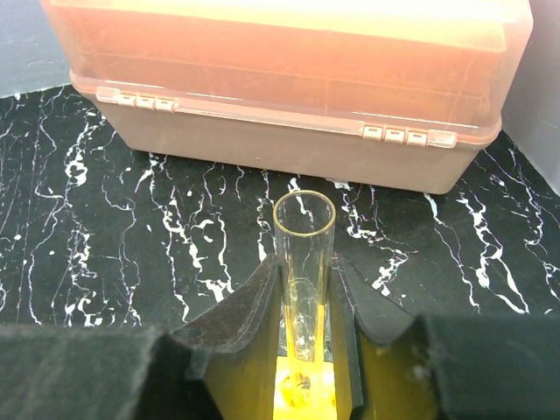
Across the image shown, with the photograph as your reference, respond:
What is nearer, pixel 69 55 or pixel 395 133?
pixel 395 133

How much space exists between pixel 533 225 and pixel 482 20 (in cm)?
24.5

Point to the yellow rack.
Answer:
[323, 406]

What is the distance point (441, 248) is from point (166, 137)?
0.329 meters

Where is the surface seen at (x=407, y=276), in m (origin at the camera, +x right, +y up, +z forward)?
(0.130, -0.067, 0.376)

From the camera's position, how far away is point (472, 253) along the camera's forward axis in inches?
15.14

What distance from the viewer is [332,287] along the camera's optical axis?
130mm

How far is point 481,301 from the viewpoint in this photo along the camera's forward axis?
13.99 inches

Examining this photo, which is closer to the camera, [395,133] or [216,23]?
[216,23]

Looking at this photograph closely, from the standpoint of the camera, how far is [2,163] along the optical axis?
0.504 m

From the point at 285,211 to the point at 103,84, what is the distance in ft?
1.096

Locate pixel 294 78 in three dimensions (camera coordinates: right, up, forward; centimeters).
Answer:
(1.3, 11.4, 32.9)

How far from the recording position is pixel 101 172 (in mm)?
483

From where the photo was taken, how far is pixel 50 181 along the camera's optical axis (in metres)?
0.481

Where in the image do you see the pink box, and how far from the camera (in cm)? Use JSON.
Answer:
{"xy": [290, 131], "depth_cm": 37.7}

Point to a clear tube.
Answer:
(303, 230)

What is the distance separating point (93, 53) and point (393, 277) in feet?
1.180

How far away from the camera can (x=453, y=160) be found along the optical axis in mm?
359

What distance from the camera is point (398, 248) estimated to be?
1.292ft

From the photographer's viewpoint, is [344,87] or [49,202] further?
[49,202]
